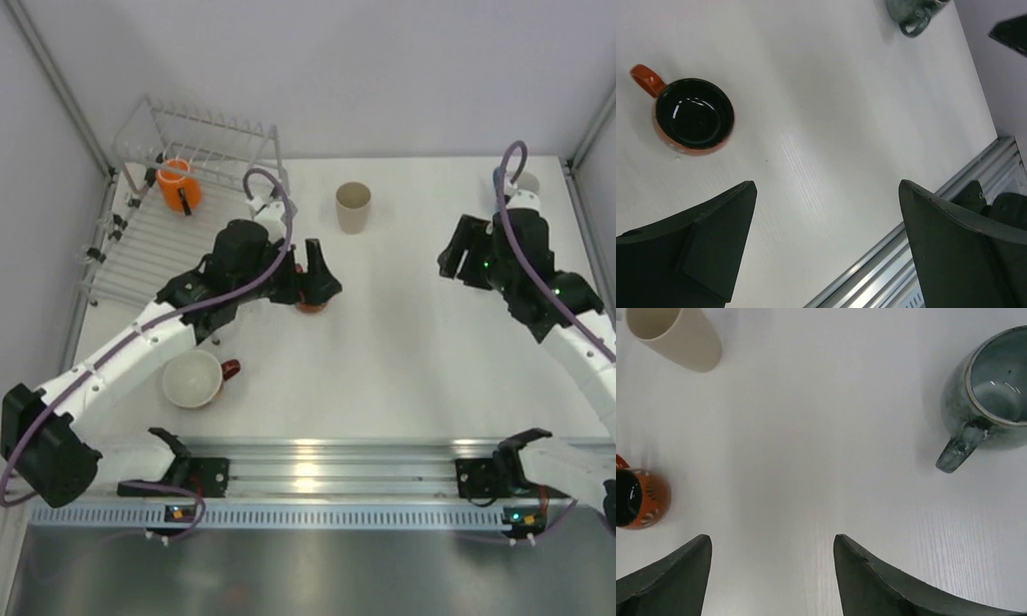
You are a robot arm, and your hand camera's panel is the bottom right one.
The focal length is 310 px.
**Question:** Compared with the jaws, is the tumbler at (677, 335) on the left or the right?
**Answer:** Left

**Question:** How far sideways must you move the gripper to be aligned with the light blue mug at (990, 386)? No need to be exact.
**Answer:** 217mm to the right

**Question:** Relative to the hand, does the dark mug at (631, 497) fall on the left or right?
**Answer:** Left

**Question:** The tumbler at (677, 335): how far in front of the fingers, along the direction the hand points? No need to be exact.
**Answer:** Around 268mm

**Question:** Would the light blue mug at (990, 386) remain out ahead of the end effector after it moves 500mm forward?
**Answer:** Nope

